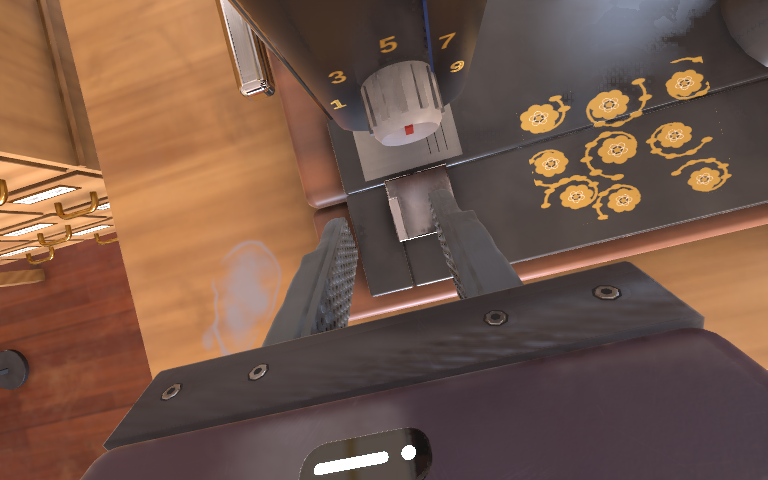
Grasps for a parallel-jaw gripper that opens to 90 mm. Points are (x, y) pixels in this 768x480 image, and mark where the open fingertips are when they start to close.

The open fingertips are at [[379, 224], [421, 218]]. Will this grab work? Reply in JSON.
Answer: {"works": true}

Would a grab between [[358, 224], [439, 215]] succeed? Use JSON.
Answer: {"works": true}

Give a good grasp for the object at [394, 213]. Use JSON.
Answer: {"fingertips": [[376, 226], [422, 214]]}

